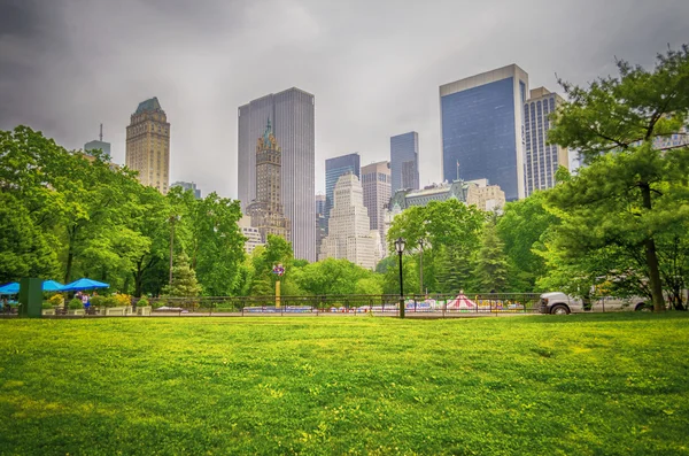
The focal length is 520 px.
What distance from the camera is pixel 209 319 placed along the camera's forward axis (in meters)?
22.4

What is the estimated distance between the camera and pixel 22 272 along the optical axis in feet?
104

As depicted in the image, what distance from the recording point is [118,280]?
46406 millimetres

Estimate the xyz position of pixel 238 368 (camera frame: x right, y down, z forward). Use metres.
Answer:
(-2.13, 2.81, 10.42)

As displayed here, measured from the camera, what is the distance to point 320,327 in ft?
51.6

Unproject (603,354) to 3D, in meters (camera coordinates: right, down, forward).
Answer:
(5.45, 2.66, 10.92)

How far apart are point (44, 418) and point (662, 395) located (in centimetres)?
1028

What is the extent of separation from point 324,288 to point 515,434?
64.7 m

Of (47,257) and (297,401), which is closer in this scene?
(297,401)

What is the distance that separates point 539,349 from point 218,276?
1734 inches

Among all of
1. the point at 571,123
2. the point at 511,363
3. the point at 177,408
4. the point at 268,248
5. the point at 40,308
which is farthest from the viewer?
the point at 268,248

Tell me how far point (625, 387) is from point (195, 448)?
7413 mm

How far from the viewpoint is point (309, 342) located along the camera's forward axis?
495 inches

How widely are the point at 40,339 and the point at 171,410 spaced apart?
20.8ft

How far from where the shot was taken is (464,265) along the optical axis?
5838cm

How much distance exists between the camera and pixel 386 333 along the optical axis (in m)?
14.1

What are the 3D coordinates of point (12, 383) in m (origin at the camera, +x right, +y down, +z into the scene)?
(-6.10, 2.84, 9.52)

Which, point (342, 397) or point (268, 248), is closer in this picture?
point (342, 397)

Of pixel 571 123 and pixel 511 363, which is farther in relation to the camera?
pixel 571 123

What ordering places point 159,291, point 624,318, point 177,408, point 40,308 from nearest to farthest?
point 177,408, point 624,318, point 40,308, point 159,291

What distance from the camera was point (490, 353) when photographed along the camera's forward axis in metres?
11.3

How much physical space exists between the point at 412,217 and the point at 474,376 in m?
52.1

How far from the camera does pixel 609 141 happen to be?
19.3 meters
